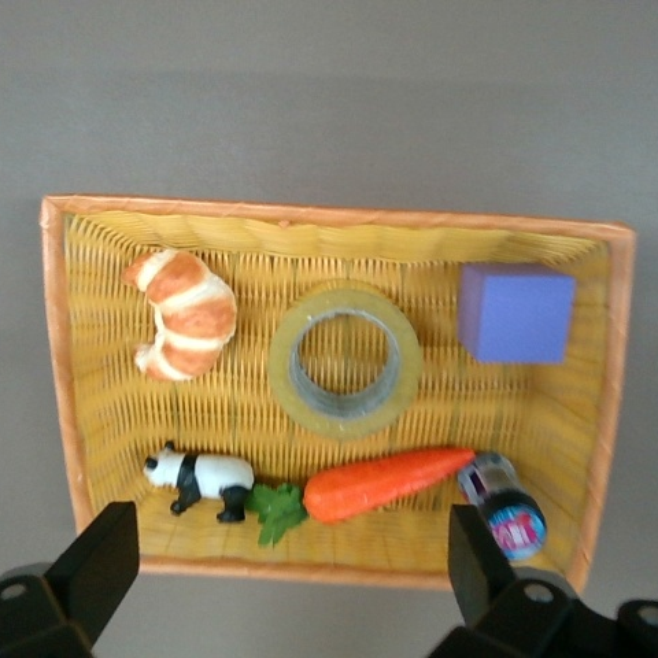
If the orange-and-white striped croissant toy were pushed toward the right edge of the photo, would it get horizontally farther from the tape?
A) no
B) yes
A
As seen from the camera, a string stretched from the gripper to the toy panda would run in which direction, left or right?
A) right
B) left
B
Suppose someone exchanges the positions of the purple cube seen at 516,307 and the toy panda; where would the toy panda sit relative to the purple cube seen at 516,307 in the photo, right or left?
A) right
B) left
A
If the purple cube seen at 516,307 slid straight toward the gripper, which way would it move across this image, right or left?
A) right
B) left
B
A robot computes the horizontal offset from the tape to the orange-and-white striped croissant toy in image pixels, with x increasing rightward. Is that offset positive or negative?
A) positive
B) negative
B
